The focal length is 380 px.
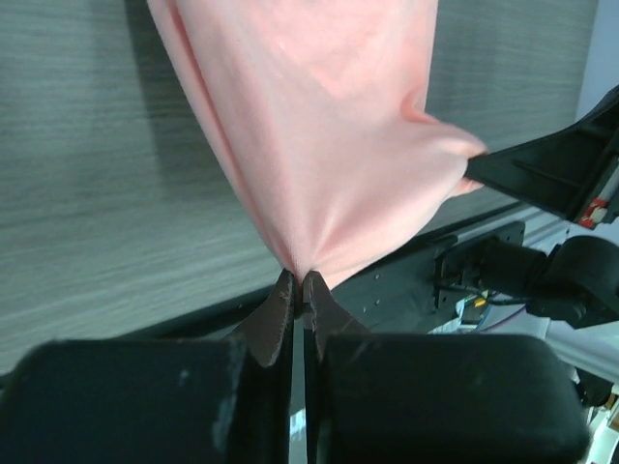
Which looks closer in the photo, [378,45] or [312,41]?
[312,41]

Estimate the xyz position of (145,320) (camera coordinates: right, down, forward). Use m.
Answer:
(-0.098, 0.051, 0.225)

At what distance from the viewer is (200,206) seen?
23.0cm

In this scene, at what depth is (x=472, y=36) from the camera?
360 millimetres

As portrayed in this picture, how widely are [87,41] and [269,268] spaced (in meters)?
0.168

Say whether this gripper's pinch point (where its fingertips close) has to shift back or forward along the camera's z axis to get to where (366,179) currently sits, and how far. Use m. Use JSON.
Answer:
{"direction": "forward", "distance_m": 0.074}

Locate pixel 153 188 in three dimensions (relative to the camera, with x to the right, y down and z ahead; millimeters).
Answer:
(-87, -25, 210)

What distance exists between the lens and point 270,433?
0.062 m

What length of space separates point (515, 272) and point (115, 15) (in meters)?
0.423

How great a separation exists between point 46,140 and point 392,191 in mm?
178

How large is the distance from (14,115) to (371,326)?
30.6 centimetres

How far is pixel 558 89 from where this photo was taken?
0.506 m

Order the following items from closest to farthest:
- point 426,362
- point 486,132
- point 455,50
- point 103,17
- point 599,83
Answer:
point 426,362 < point 103,17 < point 455,50 < point 486,132 < point 599,83

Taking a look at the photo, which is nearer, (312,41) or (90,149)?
(90,149)

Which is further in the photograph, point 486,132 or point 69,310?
point 486,132

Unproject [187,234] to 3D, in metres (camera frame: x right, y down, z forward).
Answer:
(-0.074, 0.000, 0.228)

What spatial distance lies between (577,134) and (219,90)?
249mm

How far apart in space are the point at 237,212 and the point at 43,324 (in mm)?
121

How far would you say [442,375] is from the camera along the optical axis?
0.032 meters

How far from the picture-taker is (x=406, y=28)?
28.1cm

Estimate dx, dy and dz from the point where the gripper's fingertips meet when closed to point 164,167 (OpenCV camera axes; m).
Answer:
(-0.078, -0.055, 0.062)

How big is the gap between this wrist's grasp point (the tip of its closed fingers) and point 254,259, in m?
0.119

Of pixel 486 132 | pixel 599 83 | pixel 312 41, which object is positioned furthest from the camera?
pixel 599 83

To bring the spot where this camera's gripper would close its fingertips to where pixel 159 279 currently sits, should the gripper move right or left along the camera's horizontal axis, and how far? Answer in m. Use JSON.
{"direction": "left", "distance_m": 0.086}

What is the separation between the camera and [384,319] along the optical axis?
37.4 cm

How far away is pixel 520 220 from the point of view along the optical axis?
51.5 centimetres

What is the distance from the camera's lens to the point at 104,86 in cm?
18.4
